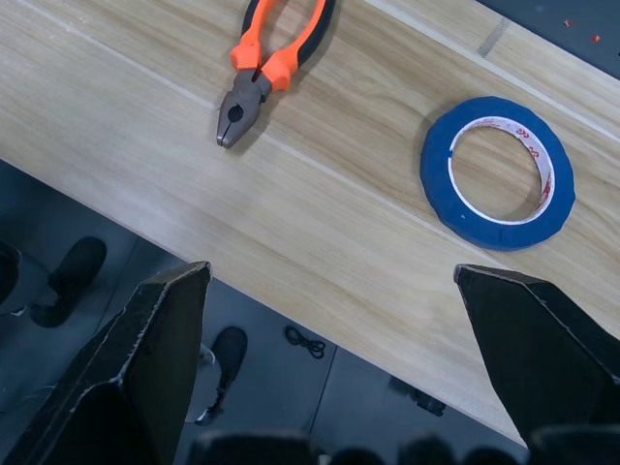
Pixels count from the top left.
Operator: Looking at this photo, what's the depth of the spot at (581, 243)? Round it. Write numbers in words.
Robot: twenty-five centimetres
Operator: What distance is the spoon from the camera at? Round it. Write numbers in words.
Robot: not in view
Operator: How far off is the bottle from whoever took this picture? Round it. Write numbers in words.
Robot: not visible
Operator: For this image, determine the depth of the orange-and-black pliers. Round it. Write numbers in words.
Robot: twenty-four centimetres
